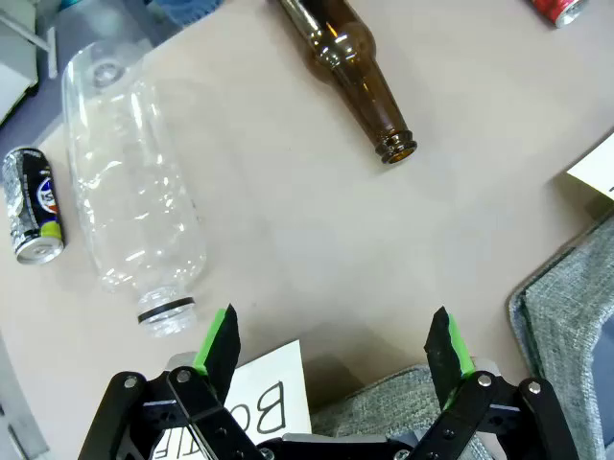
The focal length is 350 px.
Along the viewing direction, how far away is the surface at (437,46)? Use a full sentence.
The camera is separated from the surface at (437,46) by 9.5 inches.

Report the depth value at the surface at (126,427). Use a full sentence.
The surface at (126,427) sits 2.9 inches from the camera.

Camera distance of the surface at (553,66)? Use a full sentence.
The camera sees the surface at (553,66) at a depth of 9.1 inches.

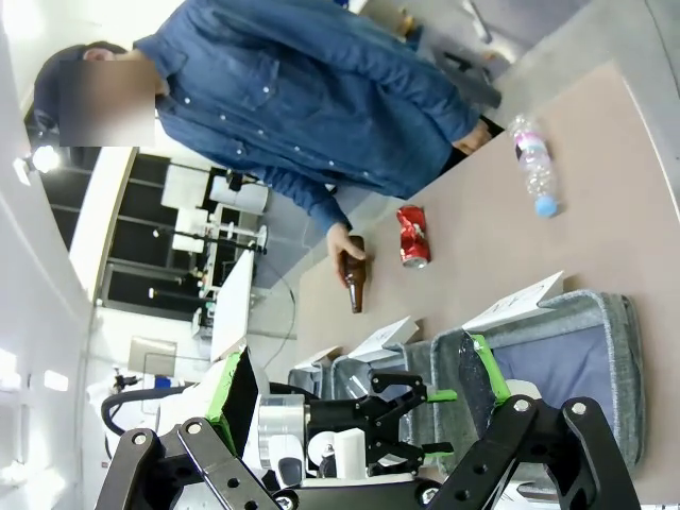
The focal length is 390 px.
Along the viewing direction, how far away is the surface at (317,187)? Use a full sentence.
The camera is separated from the surface at (317,187) by 36.6 inches.

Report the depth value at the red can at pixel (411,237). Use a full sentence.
The red can at pixel (411,237) sits 29.3 inches from the camera.

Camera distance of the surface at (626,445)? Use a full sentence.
The camera sees the surface at (626,445) at a depth of 11.2 inches.

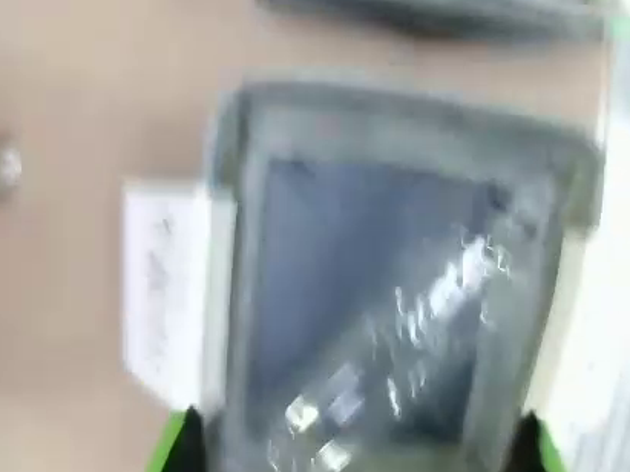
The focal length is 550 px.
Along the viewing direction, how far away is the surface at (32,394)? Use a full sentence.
The camera is separated from the surface at (32,394) by 11.2 inches.

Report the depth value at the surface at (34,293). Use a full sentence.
The surface at (34,293) sits 11.2 inches from the camera.

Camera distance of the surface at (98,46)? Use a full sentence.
The camera sees the surface at (98,46) at a depth of 11.1 inches.

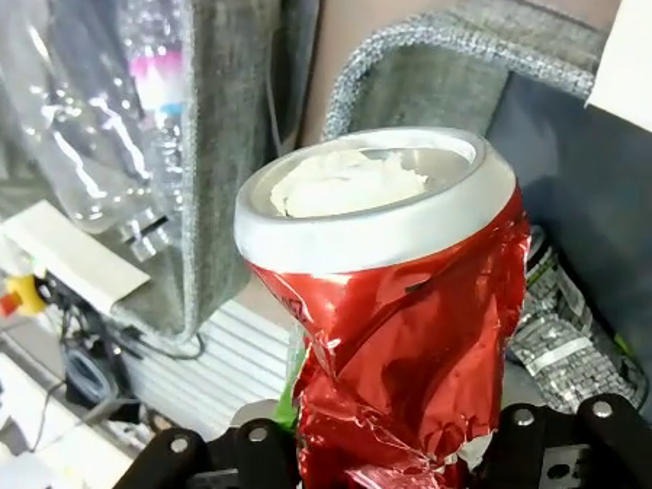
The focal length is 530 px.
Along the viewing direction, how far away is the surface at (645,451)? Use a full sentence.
The camera is separated from the surface at (645,451) by 3.4 inches.

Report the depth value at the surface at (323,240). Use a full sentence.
The surface at (323,240) sits 3.8 inches from the camera.

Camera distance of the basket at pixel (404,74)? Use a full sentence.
The camera sees the basket at pixel (404,74) at a depth of 7.8 inches.

